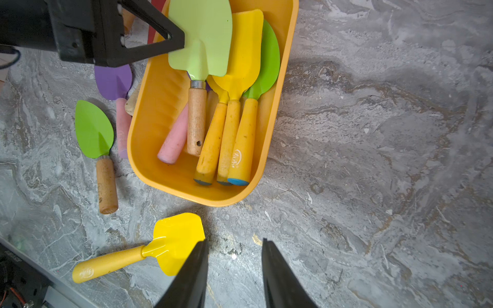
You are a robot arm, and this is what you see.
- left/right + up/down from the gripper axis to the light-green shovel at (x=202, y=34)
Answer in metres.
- 0.041 metres to the left, 0.113 metres up
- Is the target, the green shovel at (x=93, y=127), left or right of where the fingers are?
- left
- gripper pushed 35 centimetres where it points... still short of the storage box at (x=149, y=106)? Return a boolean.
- false
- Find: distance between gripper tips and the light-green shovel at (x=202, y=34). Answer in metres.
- 0.210 metres
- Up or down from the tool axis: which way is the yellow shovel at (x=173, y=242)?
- down
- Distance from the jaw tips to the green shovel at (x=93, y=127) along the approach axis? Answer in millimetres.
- 224 millimetres
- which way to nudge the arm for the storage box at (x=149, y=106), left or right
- left
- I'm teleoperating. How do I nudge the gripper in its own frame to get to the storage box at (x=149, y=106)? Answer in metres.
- 0.111 metres to the left, 0.039 metres up, 0.154 metres forward
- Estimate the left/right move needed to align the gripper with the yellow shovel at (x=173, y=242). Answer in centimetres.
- 9.0 centimetres to the left
